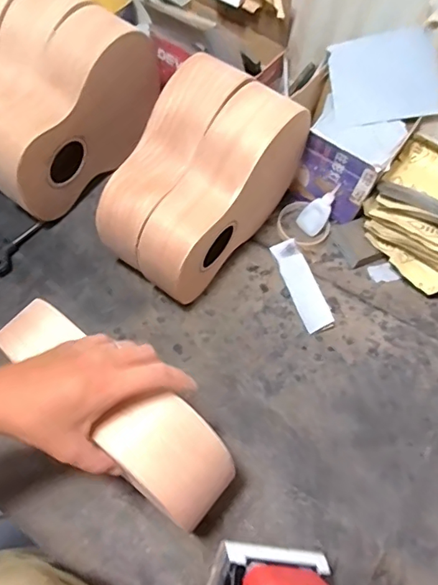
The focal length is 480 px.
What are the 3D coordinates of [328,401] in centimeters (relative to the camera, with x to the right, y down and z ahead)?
(15.1, 15.2, 66.9)

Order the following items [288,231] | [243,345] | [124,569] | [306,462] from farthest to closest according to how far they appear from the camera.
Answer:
[288,231]
[243,345]
[306,462]
[124,569]

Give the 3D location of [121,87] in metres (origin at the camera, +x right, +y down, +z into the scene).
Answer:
(-0.146, -0.303, 0.708)

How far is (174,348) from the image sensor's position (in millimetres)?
688

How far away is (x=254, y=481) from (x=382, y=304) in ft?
1.094

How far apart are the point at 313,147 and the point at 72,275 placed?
40.8 centimetres

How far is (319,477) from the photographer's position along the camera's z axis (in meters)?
0.627

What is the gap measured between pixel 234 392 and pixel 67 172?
0.404 metres

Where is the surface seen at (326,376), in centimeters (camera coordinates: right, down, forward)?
(15.1, 12.0, 68.3)

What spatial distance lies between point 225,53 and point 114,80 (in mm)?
164

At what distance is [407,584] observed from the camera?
575mm

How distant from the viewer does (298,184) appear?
0.784 m

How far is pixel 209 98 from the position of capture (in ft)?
1.956

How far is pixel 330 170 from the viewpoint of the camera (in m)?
0.732

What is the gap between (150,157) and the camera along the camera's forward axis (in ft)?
2.044

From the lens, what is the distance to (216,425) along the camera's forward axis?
0.643 m

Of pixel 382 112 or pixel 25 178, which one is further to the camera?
pixel 382 112

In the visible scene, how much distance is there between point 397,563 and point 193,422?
1.180 ft

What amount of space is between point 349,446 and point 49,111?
0.598m

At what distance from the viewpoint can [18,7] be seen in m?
0.645

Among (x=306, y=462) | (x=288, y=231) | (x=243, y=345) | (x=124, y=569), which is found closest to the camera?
(x=124, y=569)

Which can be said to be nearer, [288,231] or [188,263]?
[188,263]

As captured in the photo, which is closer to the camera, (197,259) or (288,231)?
(197,259)
